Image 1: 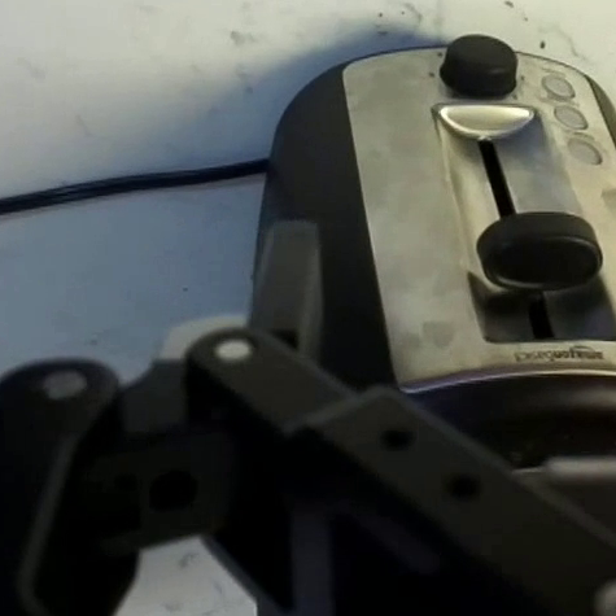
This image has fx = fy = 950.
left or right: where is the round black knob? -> right
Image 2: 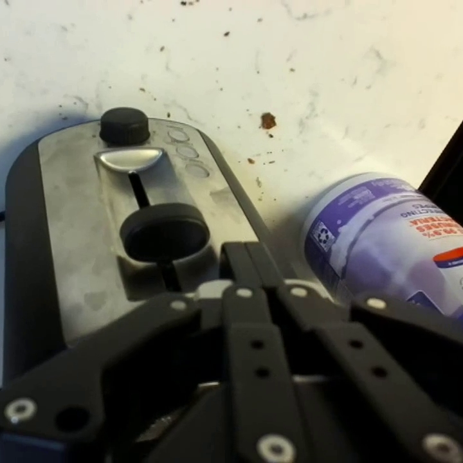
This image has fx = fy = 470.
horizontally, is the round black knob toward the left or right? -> left
